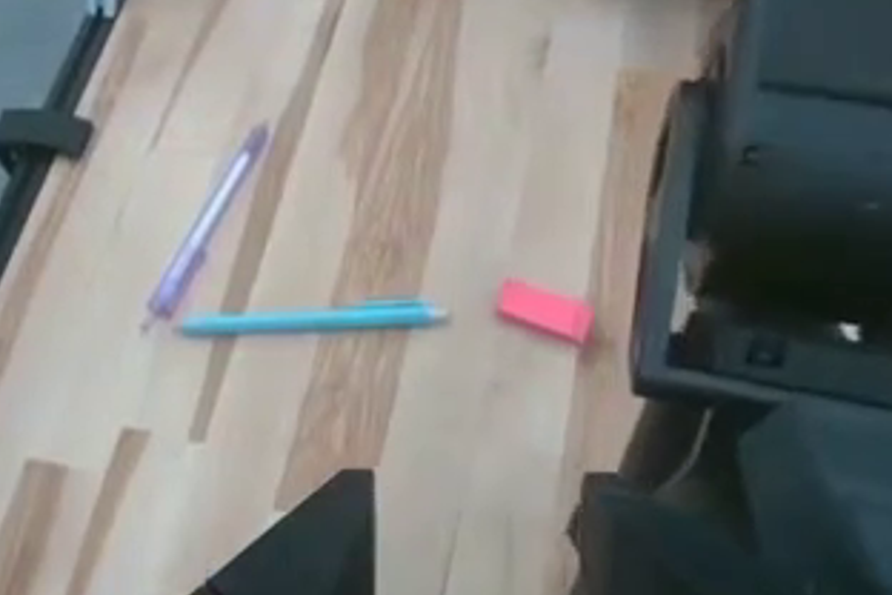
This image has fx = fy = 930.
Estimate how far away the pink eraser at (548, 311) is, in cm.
48.5
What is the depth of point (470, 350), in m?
0.487
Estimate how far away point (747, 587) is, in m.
0.075
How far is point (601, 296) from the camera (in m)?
0.498
